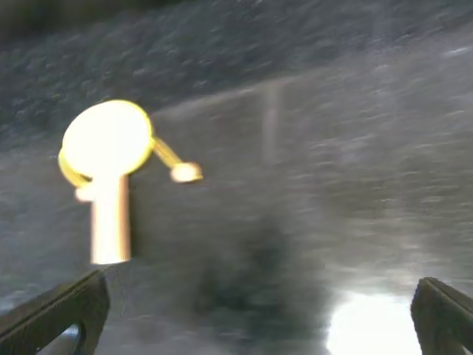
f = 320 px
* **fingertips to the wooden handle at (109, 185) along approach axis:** 8.9 centimeters.
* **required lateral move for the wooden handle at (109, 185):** Left.
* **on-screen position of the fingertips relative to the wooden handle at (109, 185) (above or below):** Below.
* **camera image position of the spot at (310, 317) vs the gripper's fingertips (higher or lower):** Lower.
